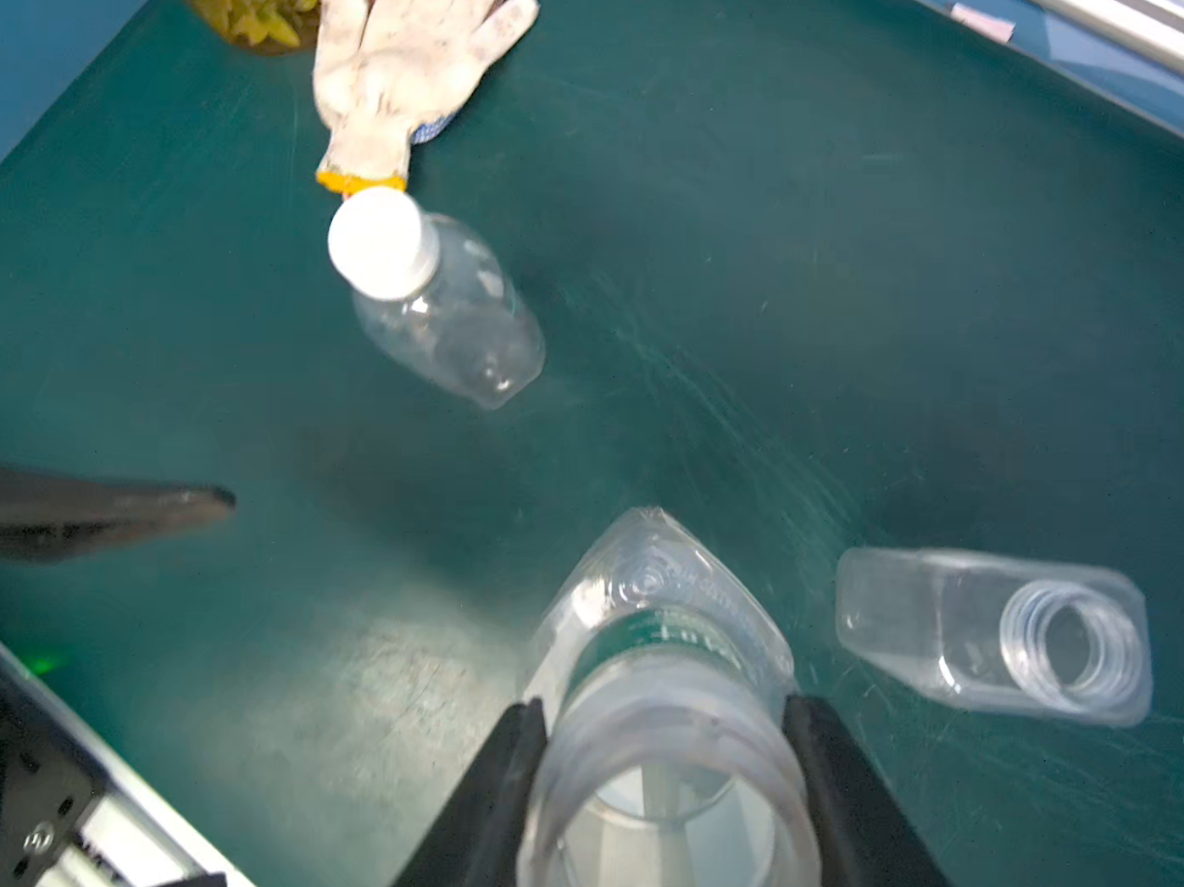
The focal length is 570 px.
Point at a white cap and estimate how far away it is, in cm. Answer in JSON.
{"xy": [383, 235], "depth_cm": 23.3}
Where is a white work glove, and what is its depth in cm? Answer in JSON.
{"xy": [405, 55], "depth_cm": 41.9}
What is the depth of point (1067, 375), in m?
0.38
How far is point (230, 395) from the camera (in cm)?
39.1
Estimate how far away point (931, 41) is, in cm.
44.2
